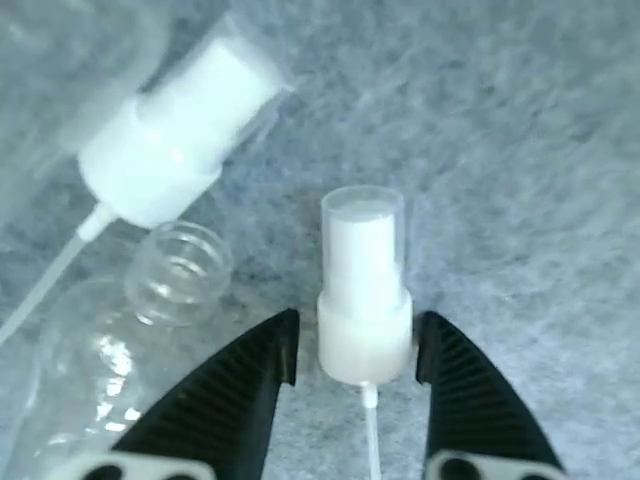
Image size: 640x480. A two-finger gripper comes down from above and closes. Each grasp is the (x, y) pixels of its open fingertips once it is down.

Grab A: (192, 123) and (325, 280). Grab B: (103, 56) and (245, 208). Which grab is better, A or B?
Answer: B

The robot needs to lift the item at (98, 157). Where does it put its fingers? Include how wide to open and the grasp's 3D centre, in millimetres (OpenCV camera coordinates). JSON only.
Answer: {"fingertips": [[109, 23], [275, 198]], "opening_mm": 46, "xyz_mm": [-28, -26, 94]}

